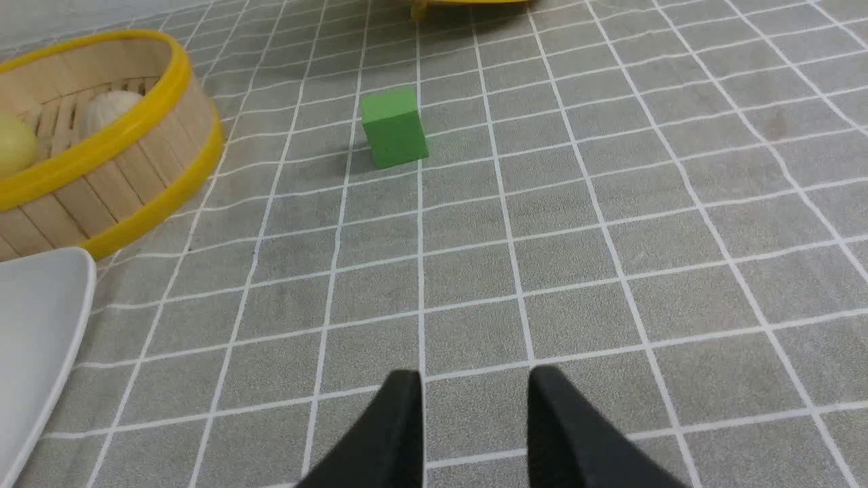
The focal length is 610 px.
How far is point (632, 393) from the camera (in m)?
0.246
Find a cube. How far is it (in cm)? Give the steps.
Pixel: (390, 109)
Opposite edges: (385, 91), (401, 163)
Size in pixels = √((401 − 385)² + (163 − 91)²) = 74 px
Actual size ≈ 4.7 cm
Depth = focal length × actual size / size in pixels = 610 × 4.7 / 74 = 38.7 cm
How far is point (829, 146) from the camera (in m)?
0.330
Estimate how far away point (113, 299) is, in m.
0.354
